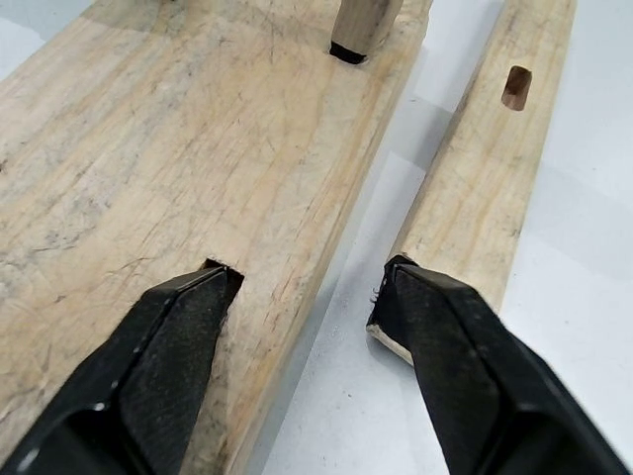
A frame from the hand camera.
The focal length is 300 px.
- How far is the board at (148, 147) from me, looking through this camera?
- 11.1 centimetres
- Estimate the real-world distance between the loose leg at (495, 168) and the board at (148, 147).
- 13.0 centimetres
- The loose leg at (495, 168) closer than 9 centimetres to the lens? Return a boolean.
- false
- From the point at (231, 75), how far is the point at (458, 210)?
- 10.6 centimetres
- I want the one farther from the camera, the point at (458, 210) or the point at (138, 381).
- the point at (458, 210)
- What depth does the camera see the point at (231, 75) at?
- 12.6 centimetres
